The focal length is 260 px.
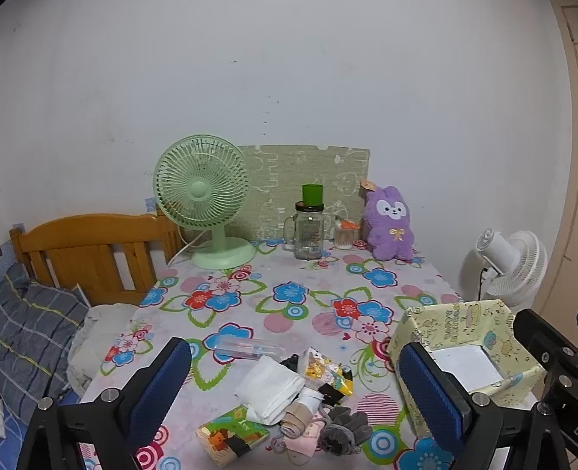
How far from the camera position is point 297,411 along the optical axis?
9.18 inches

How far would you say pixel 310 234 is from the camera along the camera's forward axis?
0.651 m

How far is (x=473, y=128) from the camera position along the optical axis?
673 mm

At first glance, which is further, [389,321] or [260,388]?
[389,321]

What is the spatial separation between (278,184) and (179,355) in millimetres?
681

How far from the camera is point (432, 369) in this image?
7.9cm

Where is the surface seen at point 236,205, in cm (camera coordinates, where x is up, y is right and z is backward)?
(6.5, -11.3, -56.2)

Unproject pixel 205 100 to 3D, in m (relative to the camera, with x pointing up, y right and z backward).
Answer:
(0.383, -0.234, -0.649)

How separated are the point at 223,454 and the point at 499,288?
2.962 feet

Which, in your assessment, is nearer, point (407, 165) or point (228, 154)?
point (228, 154)

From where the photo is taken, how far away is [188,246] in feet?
2.484

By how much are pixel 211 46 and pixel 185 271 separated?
634mm

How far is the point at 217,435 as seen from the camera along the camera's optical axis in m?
0.220

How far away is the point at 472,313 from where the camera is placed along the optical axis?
1.041 ft

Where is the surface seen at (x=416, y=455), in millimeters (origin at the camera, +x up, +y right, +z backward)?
(-246, 147, -194)

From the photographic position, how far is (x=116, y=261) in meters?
0.799

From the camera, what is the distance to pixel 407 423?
9.49 inches

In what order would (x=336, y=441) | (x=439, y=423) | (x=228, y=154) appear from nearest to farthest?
(x=439, y=423), (x=336, y=441), (x=228, y=154)

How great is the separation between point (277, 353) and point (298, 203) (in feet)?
1.274

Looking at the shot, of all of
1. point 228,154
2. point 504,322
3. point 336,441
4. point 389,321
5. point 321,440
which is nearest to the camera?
point 336,441

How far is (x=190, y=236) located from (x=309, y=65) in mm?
622

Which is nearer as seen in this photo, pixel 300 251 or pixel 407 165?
pixel 300 251

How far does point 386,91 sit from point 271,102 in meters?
0.328
